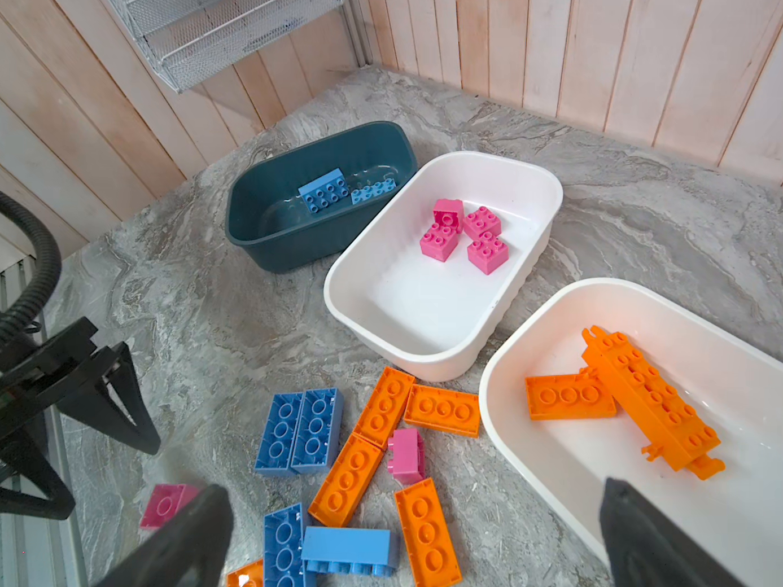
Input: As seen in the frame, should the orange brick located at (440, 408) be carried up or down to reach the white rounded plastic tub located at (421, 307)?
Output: Up
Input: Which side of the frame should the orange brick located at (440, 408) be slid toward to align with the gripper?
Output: Left
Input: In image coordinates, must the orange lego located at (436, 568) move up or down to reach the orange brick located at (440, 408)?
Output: Up
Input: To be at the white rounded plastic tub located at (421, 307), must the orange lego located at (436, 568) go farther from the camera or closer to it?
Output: Farther
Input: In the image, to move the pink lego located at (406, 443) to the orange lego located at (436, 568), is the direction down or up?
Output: Down
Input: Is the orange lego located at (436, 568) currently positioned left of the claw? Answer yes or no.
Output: No
